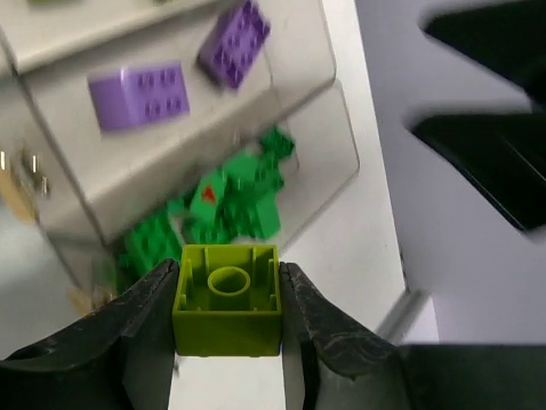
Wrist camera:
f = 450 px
the point at (232, 246) depth value	15.1 cm
the point at (163, 101) camera distance	26.5 cm
nearer to lens (the point at (273, 384) / the point at (490, 149))	the point at (490, 149)
the point at (296, 387) observed depth	9.1 cm
the point at (223, 72) camera range	30.8 cm
the point at (221, 32) observed depth	30.9 cm
